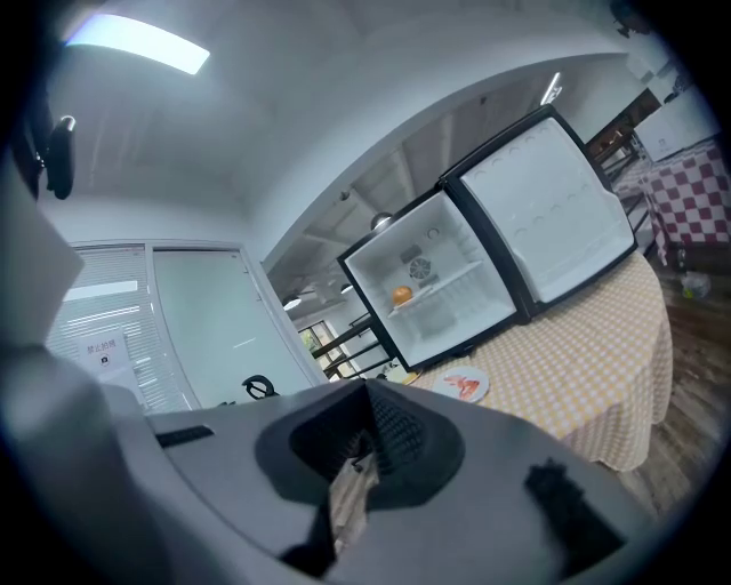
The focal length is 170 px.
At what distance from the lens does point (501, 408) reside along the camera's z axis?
234 millimetres

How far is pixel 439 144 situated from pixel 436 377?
14.500ft

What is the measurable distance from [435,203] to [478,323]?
0.39 metres

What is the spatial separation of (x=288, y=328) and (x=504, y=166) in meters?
1.79

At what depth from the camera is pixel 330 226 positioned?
3803 mm

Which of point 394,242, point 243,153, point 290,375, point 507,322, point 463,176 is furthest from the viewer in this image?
point 243,153

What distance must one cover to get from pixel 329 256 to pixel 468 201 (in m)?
3.94

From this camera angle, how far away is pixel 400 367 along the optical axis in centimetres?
63.7

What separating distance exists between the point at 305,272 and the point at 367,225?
1965mm

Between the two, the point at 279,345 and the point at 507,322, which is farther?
the point at 279,345

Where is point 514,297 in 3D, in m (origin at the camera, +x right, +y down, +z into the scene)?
(0.407, 0.014, 0.390)

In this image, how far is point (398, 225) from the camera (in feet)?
1.64

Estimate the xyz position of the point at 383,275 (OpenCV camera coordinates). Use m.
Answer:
(0.071, -0.071, 0.727)

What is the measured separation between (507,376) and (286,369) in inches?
61.19

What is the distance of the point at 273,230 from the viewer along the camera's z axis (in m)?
1.64

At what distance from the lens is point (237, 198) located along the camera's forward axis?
1842mm

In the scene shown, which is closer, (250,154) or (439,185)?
(439,185)

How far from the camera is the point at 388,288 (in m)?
0.73

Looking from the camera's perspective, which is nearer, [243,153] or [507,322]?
[507,322]

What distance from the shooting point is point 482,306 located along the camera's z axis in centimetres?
57.1

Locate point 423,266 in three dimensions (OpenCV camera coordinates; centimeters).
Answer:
(22.6, -10.3, 66.5)

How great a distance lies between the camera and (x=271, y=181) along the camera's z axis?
1604 millimetres

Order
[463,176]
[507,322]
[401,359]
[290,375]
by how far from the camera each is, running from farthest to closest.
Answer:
[290,375]
[401,359]
[507,322]
[463,176]
